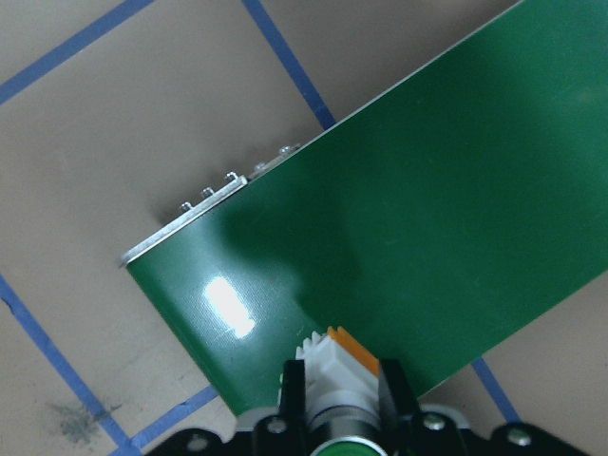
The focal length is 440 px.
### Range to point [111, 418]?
About 30.7 cm

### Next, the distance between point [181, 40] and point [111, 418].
About 26.2 cm

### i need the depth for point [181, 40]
About 28.4 cm

